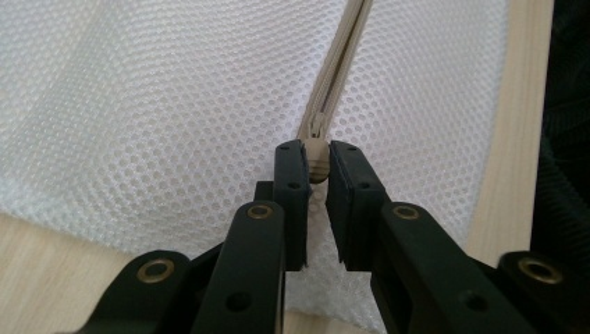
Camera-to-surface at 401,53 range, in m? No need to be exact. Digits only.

0.15

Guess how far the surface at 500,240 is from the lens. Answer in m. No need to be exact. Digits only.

0.13

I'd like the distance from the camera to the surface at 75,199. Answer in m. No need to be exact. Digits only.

0.12

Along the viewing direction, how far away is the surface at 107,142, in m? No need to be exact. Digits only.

0.13

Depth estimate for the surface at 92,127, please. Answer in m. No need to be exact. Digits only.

0.13

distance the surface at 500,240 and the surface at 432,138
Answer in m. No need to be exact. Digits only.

0.05

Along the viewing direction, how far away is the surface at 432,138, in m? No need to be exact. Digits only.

0.14

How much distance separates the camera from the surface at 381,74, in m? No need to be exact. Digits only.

0.15

